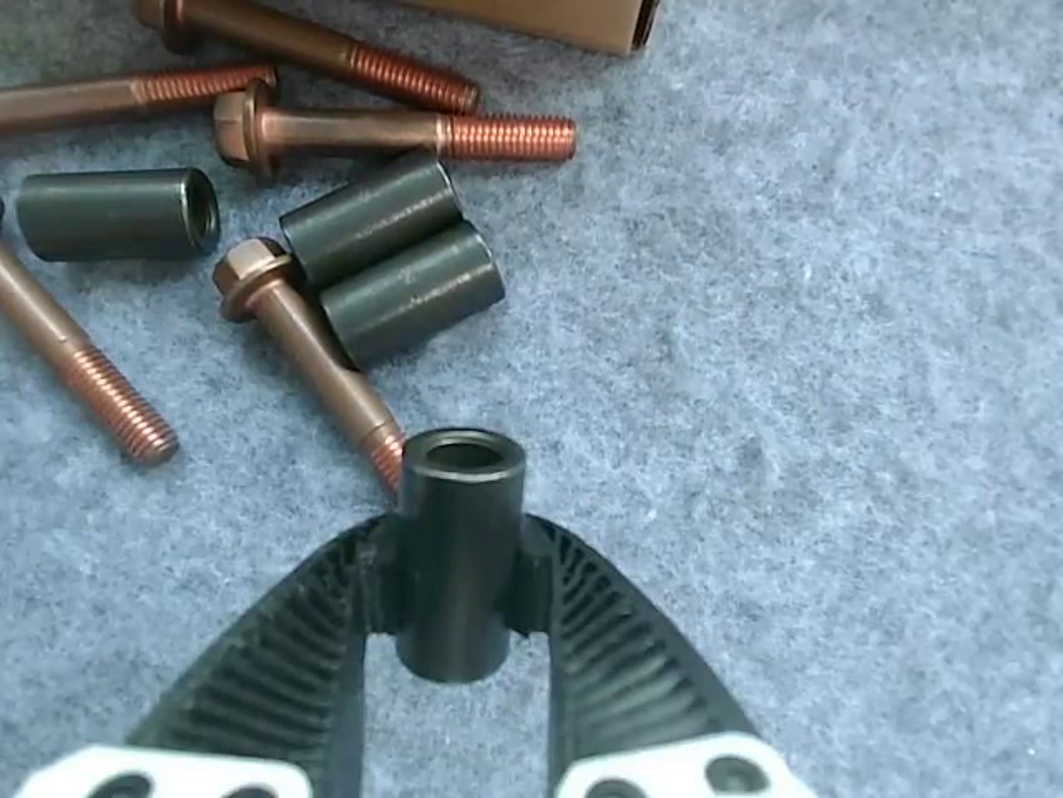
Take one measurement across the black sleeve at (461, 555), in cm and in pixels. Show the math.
Physical size ≈ 1.6 cm
Opposite edges: (405, 553), (515, 557)
Apparent size = √((515 − 405)² + (557 − 553)²) = 110 px
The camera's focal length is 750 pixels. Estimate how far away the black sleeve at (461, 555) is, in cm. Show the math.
Distance = focal length × physical size ÷ apparent size = 750 × 1.6 ÷ 110 = 10.9 cm
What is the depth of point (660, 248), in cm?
16.3
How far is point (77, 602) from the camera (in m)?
0.151
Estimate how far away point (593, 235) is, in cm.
16.4
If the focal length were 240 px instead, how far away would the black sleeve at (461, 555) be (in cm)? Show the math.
Distance = focal length × physical size ÷ apparent size = 240 × 1.6 ÷ 110 = 3.5 cm
